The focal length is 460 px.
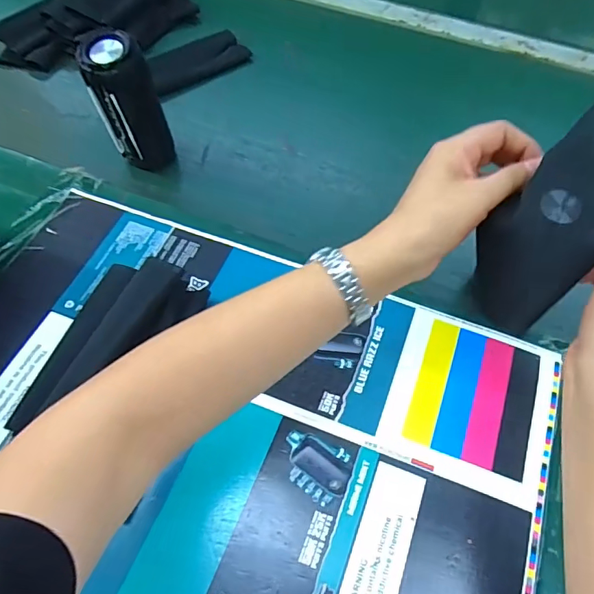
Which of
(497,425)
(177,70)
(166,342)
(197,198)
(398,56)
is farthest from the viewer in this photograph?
(398,56)

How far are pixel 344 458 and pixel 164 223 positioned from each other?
1.021ft

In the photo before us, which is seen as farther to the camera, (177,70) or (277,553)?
(177,70)

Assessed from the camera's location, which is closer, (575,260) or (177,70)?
(575,260)

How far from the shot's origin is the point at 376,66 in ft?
2.283

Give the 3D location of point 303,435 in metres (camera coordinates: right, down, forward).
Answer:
(0.006, 0.122, 0.404)

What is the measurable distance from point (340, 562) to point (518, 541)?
14.2 cm

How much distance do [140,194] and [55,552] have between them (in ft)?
1.403

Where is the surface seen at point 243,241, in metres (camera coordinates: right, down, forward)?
(-0.058, -0.059, 0.508)

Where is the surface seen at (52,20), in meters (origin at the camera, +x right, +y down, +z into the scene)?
(-0.325, -0.369, 0.641)

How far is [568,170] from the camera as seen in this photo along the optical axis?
0.293 m

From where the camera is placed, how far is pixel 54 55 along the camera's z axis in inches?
25.20

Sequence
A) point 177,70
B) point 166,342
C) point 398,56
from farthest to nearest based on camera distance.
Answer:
1. point 398,56
2. point 177,70
3. point 166,342

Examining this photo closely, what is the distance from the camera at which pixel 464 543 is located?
358 mm

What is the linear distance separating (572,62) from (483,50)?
140 mm

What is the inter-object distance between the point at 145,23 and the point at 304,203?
39.5 cm

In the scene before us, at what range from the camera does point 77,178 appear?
0.542 meters

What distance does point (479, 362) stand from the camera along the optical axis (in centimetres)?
43.6

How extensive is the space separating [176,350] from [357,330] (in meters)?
0.216

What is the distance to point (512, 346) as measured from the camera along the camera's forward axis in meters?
0.442

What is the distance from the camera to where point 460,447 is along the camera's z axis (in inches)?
15.61

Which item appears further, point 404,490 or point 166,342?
point 404,490

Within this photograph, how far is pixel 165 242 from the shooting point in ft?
1.664
